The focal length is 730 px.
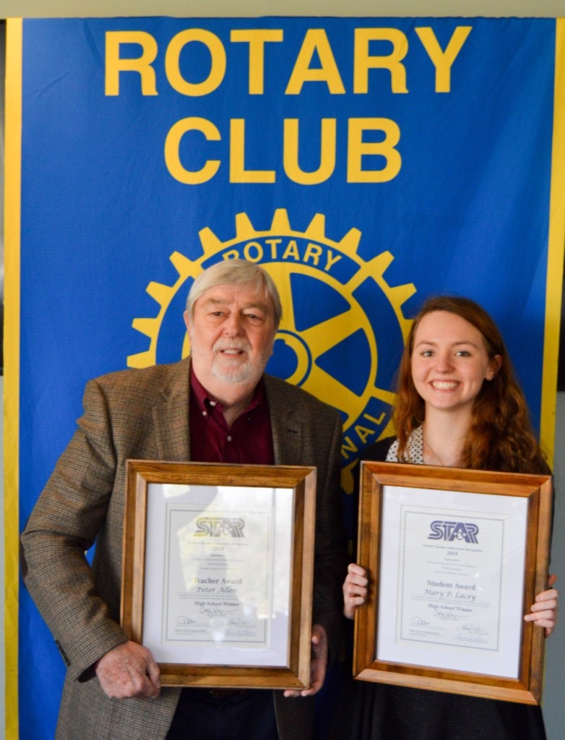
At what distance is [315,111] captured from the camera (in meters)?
2.40

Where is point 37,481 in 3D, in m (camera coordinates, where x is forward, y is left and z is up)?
(2.50, 0.85, -0.39)

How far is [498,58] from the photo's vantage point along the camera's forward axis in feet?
7.74

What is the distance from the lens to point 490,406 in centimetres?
198

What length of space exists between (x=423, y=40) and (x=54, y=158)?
1.29m

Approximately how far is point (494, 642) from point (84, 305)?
1.65 meters

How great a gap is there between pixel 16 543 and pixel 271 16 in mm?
1982

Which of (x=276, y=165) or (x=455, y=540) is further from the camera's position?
(x=276, y=165)

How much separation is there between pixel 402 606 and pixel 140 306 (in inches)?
52.1

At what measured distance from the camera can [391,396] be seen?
247 centimetres

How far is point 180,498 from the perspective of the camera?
5.63ft

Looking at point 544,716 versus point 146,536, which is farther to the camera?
point 544,716

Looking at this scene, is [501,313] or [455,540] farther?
[501,313]

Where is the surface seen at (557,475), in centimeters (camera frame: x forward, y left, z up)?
(259, -98, -38)

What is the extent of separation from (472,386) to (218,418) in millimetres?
680

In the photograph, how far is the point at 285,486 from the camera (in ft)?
5.62

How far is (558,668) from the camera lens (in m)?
2.60

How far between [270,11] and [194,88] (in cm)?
41

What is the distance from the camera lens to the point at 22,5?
2.58 m

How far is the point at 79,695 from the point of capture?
195cm

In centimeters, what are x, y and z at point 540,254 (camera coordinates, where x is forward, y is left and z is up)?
(239, -85, 38)
